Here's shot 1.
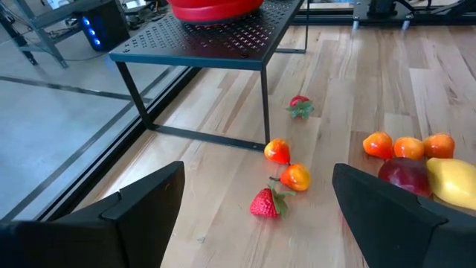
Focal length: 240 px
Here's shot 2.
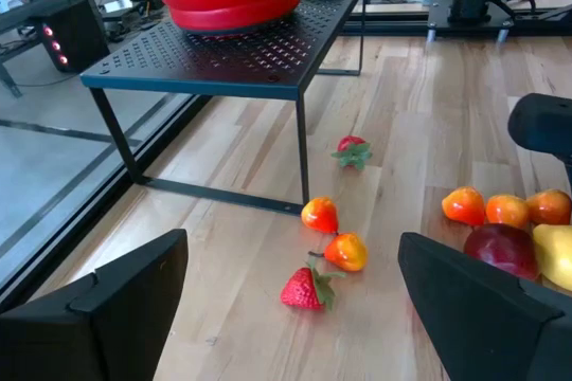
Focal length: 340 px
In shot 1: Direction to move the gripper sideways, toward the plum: right.
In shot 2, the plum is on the right.
